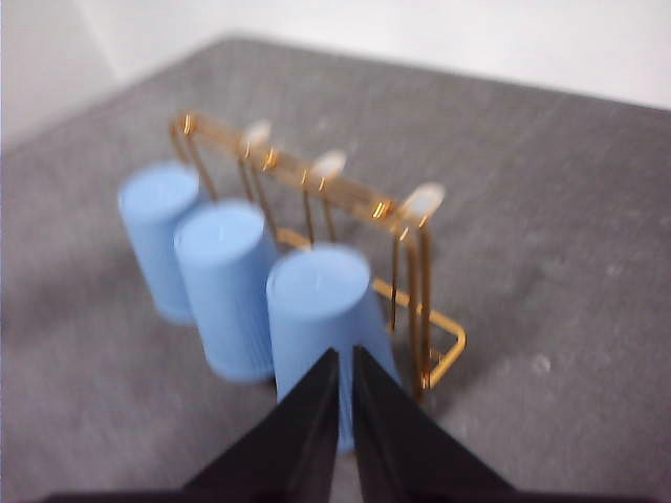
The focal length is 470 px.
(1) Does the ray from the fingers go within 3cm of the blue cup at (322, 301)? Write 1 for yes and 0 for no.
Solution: 0
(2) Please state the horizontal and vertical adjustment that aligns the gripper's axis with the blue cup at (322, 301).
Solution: 1.2cm to the left, 3.9cm down
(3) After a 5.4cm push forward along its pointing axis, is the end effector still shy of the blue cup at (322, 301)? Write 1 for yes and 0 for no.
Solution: 1
